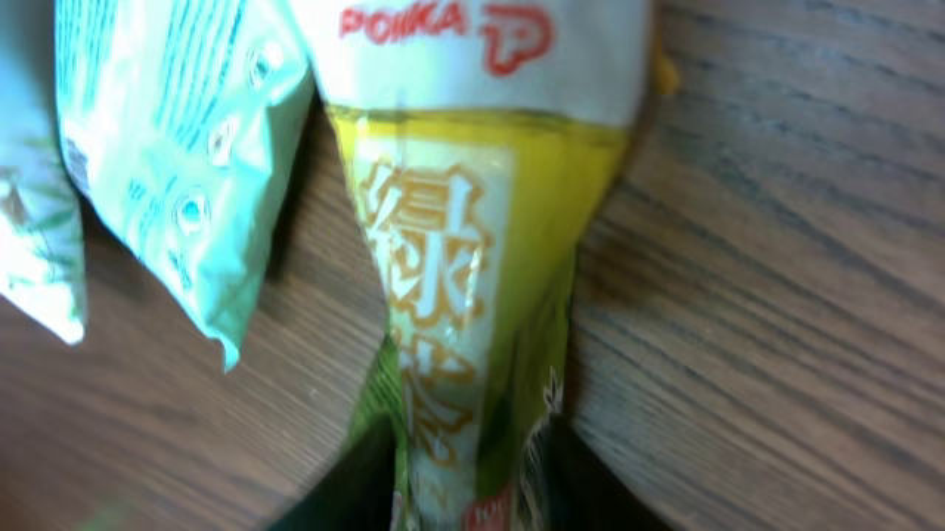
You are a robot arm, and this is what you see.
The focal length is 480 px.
If this shot were displayed unmirrored, unlike a selfie preview, is the packet near x=185, y=87 on the left or right of the wrapper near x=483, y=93?
Left.

Packing a shelf left to right in the order shown in the photo, does the wrapper go in before or after the packet near x=185, y=87?
After.

If the two objects were slid sideways until they lined up along the camera's line of sight, which would be blocked from view, the wrapper or the packet near x=185, y=87?
The packet.

Assuming the wrapper and the packet near x=185, y=87 were identical in real size, which would cover fewer pixels, the wrapper or the packet near x=185, y=87?
The packet.

